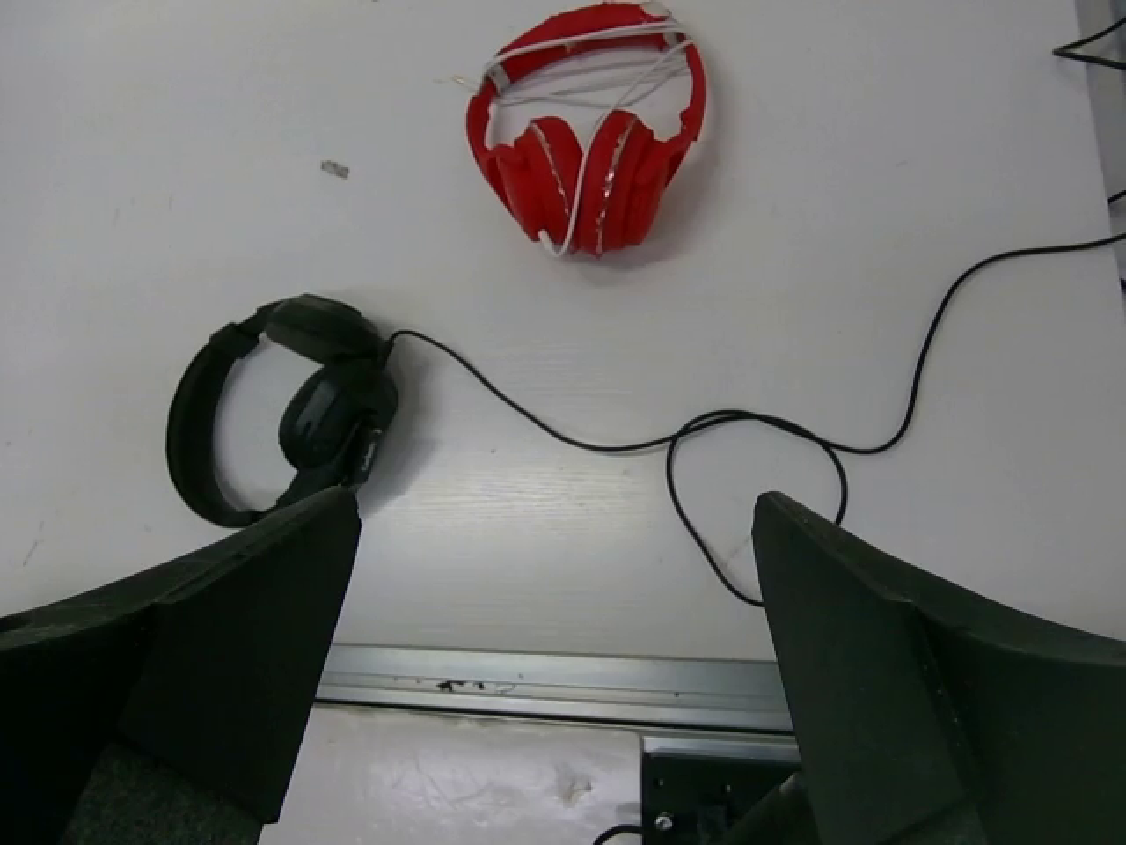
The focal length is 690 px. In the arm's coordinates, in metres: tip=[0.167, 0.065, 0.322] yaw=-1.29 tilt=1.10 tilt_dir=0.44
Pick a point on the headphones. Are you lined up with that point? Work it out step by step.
Headphones: pixel (338, 418)
Going straight down, the gripper lands at: (715, 542)
Error right in the picture ~ -0.239 m
Error up in the picture ~ 0.081 m
Picture right, in the arm's axes = (cos(yaw), sin(yaw)) = (cos(-1.29), sin(-1.29)) = (0.277, -0.961)
Picture up, in the arm's axes = (-sin(yaw), cos(yaw)) = (0.961, 0.277)
Move = error right * picture right + error up * picture up = -0.239 * (0.277, -0.961) + 0.081 * (0.961, 0.277) = (0.012, 0.252) m
New position = tip + move = (0.167, 0.065) + (0.012, 0.252) = (0.179, 0.317) m
Length of the move = sqrt(0.012**2 + 0.252**2) = 0.252 m
Lined up (within 0.02 m)? 0.252 >= 0.02, so no
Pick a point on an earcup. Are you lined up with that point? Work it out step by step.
Earcup: pixel (541, 162)
Going straight down, the gripper lands at: (715, 542)
Error right in the picture ~ -0.093 m
Error up in the picture ~ 0.237 m
Picture right, in the arm's axes = (cos(yaw), sin(yaw)) = (cos(-1.29), sin(-1.29)) = (0.277, -0.961)
Picture up, in the arm's axes = (-sin(yaw), cos(yaw)) = (0.961, 0.277)
Move = error right * picture right + error up * picture up = -0.093 * (0.277, -0.961) + 0.237 * (0.961, 0.277) = (0.202, 0.155) m
New position = tip + move = (0.167, 0.065) + (0.202, 0.155) = (0.369, 0.220) m
Length of the move = sqrt(0.202**2 + 0.155**2) = 0.255 m
Lined up (within 0.02 m)? 0.255 >= 0.02, so no
